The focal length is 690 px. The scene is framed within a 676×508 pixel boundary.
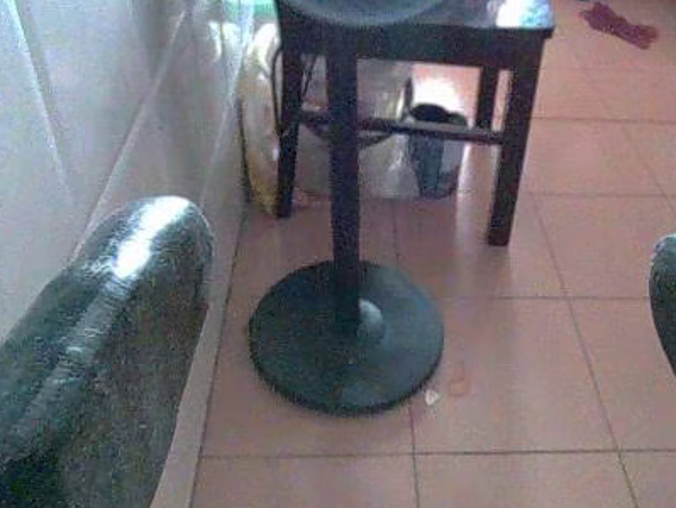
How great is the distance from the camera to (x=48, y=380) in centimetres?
6.4

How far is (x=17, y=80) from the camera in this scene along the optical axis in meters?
0.369

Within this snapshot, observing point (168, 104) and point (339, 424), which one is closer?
point (168, 104)

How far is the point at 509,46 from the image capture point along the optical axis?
88.7 centimetres

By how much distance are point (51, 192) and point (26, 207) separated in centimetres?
3.2

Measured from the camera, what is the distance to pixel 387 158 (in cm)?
113.9

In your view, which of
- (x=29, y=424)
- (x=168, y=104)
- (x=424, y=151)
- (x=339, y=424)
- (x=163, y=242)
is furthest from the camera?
(x=424, y=151)

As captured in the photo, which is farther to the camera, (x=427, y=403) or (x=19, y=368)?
(x=427, y=403)

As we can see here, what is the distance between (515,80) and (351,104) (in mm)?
296

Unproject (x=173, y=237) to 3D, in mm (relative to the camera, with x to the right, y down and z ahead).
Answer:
(-21, -2, 90)

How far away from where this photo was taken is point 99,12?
48.0 cm

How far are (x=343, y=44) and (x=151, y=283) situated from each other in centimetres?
66.0

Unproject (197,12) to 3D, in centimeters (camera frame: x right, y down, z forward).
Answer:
(-15.5, -26.6, 75.6)

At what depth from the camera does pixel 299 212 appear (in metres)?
1.183

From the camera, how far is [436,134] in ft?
3.299

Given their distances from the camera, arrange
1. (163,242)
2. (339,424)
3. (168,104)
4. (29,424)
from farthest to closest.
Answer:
(339,424), (168,104), (163,242), (29,424)

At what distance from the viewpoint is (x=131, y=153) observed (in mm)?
563

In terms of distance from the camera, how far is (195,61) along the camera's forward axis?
75.4 cm

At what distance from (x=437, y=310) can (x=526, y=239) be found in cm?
22.4

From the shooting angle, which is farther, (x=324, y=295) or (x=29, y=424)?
(x=324, y=295)

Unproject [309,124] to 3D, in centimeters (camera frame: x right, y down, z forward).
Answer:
(-4.2, -19.1, 101.5)

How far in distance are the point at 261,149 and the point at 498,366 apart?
50.5 centimetres
